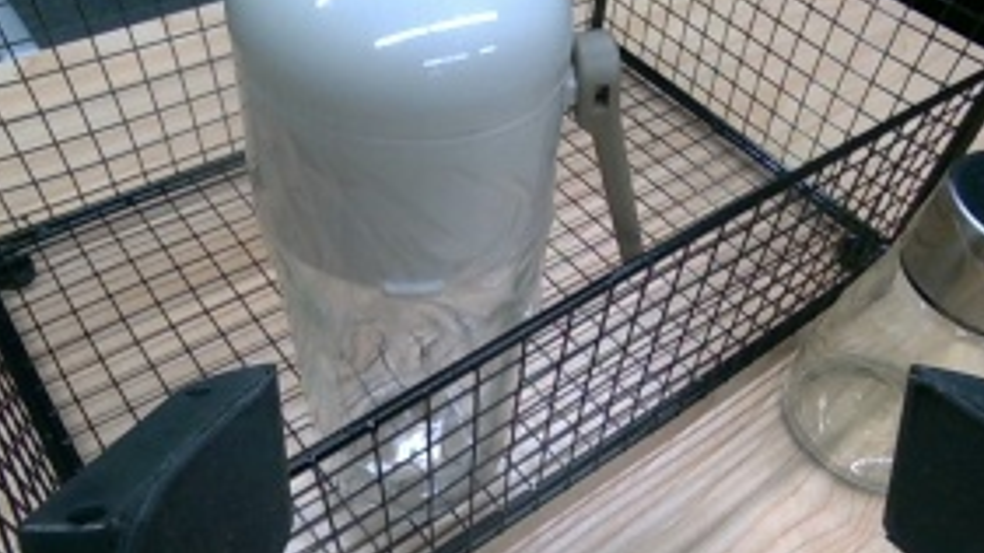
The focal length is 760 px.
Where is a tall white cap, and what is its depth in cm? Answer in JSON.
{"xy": [397, 57], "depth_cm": 11.1}
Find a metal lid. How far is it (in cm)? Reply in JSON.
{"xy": [978, 295], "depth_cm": 19.8}
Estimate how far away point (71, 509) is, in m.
0.060
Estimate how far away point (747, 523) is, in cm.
25.6
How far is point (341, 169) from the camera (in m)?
0.123
